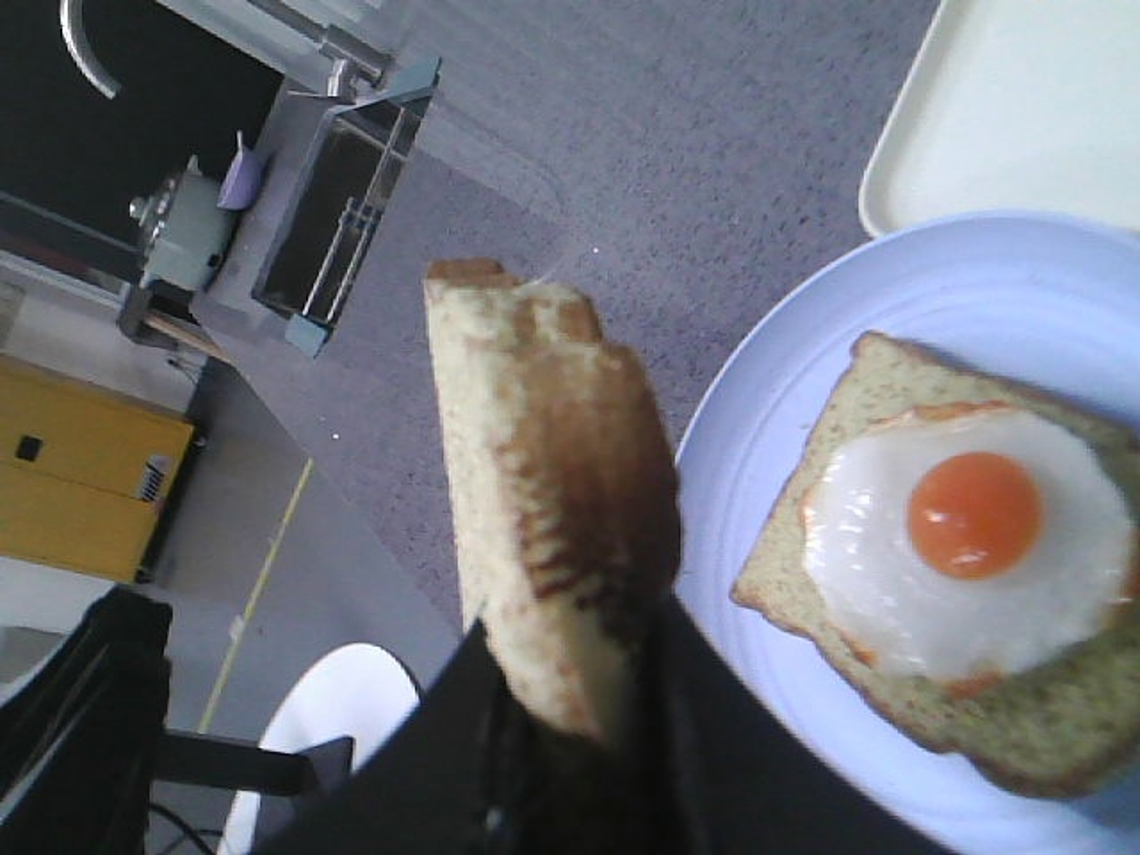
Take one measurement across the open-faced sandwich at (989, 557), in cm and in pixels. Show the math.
Actual span ≈ 10.5 cm
Edge pixels: (904, 730), (1068, 401)
Apparent span = √((1068 − 904)² + (730 − 401)²) = 368 px
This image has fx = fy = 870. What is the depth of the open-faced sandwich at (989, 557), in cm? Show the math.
Depth = focal length × actual span ÷ apparent span = 870 × 10.5 ÷ 368 = 24.8 cm
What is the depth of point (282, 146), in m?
1.573
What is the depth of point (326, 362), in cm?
89.3
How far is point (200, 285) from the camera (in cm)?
169.0
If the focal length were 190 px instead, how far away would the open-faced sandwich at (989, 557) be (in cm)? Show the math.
Depth = focal length × actual span ÷ apparent span = 190 × 10.5 ÷ 368 = 5.4 cm
